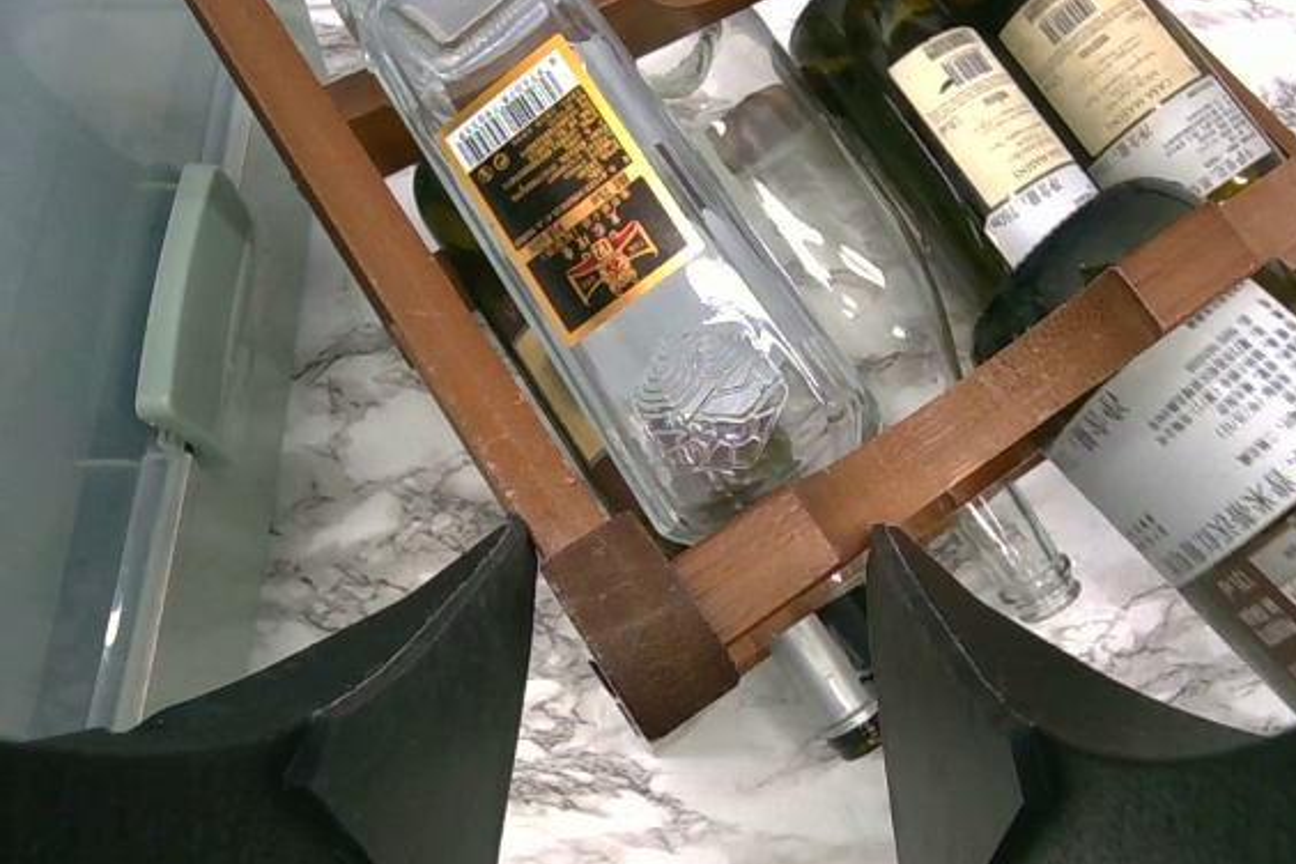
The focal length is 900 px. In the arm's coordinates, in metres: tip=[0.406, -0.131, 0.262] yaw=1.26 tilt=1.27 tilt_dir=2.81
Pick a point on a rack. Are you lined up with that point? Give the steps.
Rack: at (676, 628)
Spot straight below the gripper: (702, 547)
Offset right in the image ≈ -0.004 m
Offset up in the image ≈ -0.017 m
Image right, in the arm's axes = (cos(yaw), sin(yaw)) = (cos(1.26), sin(1.26)) = (0.306, 0.952)
Image up, in the arm's axes = (-sin(yaw), cos(yaw)) = (-0.952, 0.306)
Move = offset right × image right + offset up × image up = -0.004 × (0.306, 0.952) + (-0.017) × (-0.952, 0.306) = (0.015, -0.009) m
New position = tip + move = (0.406, -0.131) + (0.015, -0.009) = (0.421, -0.140) m
Length of the move = √(0.015² + (-0.009)²) = 0.017 m
Lined up (within 0.02 m)? 0.017 < 0.02, so yes
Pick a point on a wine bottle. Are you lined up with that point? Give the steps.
Wine bottle: at (1019, 175)
Spot straight below the gripper: (702, 547)
Offset right in the image ≈ 0.140 m
Offset up in the image ≈ 0.210 m
Image right, in the arm's axes = (cos(yaw), sin(yaw)) = (cos(1.26), sin(1.26)) = (0.306, 0.952)
Image up, in the arm's axes = (-sin(yaw), cos(yaw)) = (-0.952, 0.306)
Move = offset right × image right + offset up × image up = 0.140 × (0.306, 0.952) + 0.210 × (-0.952, 0.306) = (-0.157, 0.198) m
New position = tip + move = (0.406, -0.131) + (-0.157, 0.198) = (0.249, 0.067) m
Length of the move = √((-0.157)² + 0.198²) = 0.253 m
Lined up (within 0.02 m)? 0.253 ≥ 0.02, so no
